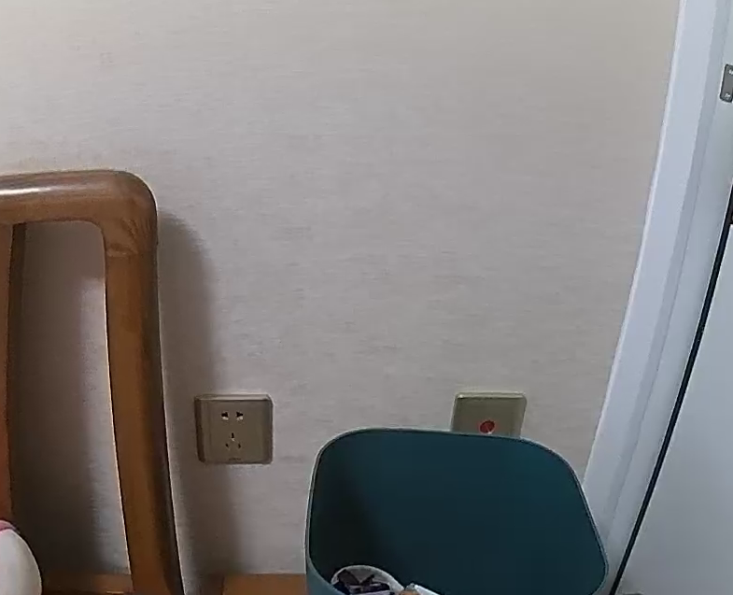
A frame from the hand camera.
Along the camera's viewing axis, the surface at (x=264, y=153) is 0.612 m out.
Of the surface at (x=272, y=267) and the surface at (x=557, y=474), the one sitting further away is the surface at (x=272, y=267).
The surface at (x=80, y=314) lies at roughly 0.596 m from the camera.
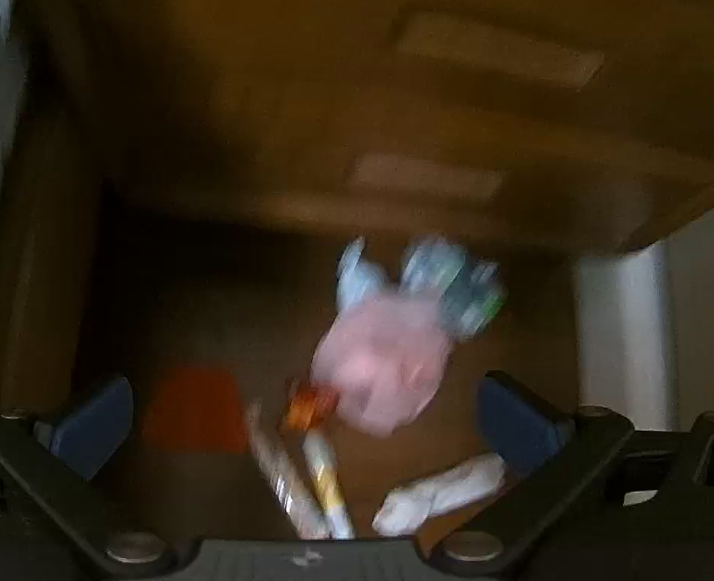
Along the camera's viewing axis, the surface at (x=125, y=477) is 0.482 m out.
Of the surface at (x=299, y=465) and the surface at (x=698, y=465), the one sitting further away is the surface at (x=299, y=465).
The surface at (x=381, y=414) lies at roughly 0.475 m from the camera.
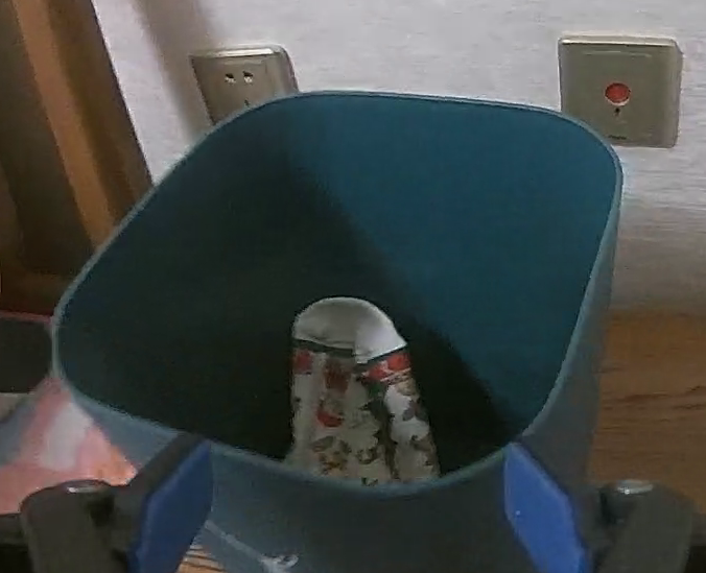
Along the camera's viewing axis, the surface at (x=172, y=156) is 0.664 m out.
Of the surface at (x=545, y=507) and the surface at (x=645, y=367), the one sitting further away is the surface at (x=645, y=367).
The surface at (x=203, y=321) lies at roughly 0.404 m from the camera.
